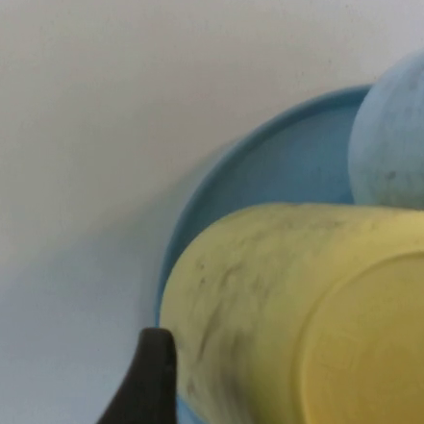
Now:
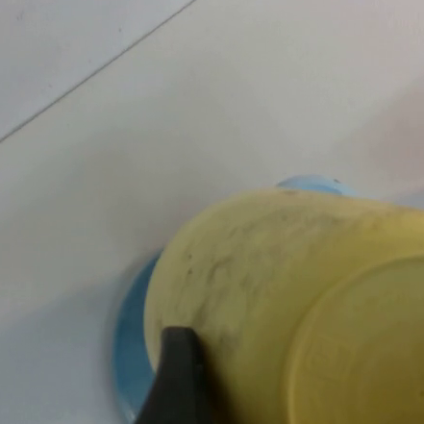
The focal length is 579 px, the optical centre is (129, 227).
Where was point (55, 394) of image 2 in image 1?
[70, 389]
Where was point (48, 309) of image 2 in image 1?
[47, 254]
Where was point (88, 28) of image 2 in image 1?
out of view
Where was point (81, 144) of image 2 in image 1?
out of view
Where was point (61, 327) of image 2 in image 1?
[70, 282]
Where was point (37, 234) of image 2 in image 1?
[15, 128]
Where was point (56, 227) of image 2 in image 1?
[46, 114]
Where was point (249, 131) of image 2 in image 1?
out of view
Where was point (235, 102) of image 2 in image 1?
out of view
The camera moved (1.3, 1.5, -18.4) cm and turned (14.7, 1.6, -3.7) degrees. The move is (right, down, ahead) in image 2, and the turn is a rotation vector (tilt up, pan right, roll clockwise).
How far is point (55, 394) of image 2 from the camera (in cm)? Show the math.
Match in image 1: (70, 389)
Lens distortion: small
Without the rotation = (70, 389) rotated by (-14.7, -1.6, 3.7) degrees = (29, 561)
Parallax in y = 561 - 394 = 167 px
Pixels from centre = 561 - 227 = 334 px
Depth = (focal length * move down - pixels from centre * move ahead) / parallax = (579 * 1.5 - 334 * (-18.4)) / 167 = (868.5 - (-6145.6)) / 167 = 7014.1 / 167 = 42.0 cm
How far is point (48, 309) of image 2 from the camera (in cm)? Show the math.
Match in image 1: (47, 254)
Lens distortion: small
Without the rotation = (47, 254) rotated by (-14.7, -1.6, 3.7) degrees = (20, 402)
Parallax in y = 402 - 309 = 93 px
Pixels from centre = 402 - 227 = 175 px
Depth = (focal length * move down - pixels from centre * move ahead) / parallax = (579 * 1.5 - 175 * (-18.4)) / 93 = (868.5 - (-3220)) / 93 = 4088.5 / 93 = 44.0 cm
